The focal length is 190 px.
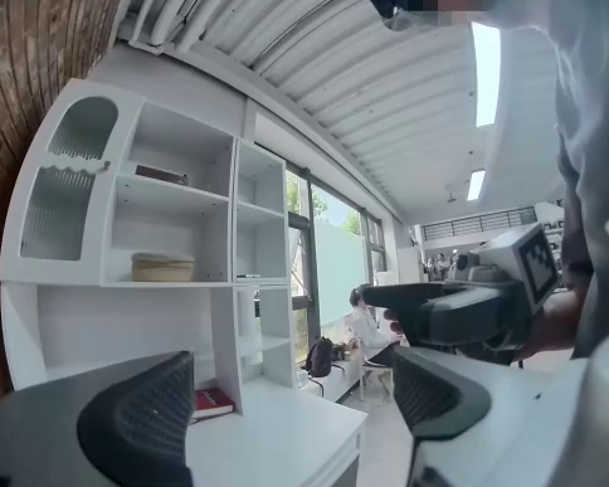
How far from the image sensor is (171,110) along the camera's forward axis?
55.2 cm

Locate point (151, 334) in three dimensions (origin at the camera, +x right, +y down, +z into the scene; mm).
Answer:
(-656, 372, 616)

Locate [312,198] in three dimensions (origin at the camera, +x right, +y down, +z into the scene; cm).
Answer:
(10.0, -55.6, 230.8)

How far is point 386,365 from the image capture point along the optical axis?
1504mm

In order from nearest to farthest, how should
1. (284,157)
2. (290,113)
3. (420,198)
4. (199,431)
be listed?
(199,431)
(290,113)
(284,157)
(420,198)

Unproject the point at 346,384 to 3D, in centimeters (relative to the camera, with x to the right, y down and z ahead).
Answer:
(44.5, 143.8, 161.2)

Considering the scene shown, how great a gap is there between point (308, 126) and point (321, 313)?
2.009 metres

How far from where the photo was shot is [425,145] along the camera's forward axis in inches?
86.40

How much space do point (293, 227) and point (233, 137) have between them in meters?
1.282

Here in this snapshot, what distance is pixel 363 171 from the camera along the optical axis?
9.000ft

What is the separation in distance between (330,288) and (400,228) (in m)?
3.172

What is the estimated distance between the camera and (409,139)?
211.6 centimetres

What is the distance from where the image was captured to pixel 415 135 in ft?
6.679

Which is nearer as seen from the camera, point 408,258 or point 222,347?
point 222,347

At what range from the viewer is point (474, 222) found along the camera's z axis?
154.91 inches

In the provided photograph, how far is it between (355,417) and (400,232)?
15.096 ft

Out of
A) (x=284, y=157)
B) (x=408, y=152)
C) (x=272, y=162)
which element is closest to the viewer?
(x=272, y=162)

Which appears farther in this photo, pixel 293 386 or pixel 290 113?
pixel 290 113

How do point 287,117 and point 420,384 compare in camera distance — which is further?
point 287,117

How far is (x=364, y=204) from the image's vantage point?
3.463 metres

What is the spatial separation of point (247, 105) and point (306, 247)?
144.5cm

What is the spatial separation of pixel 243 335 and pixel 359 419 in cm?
70.7

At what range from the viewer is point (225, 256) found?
64.9 cm
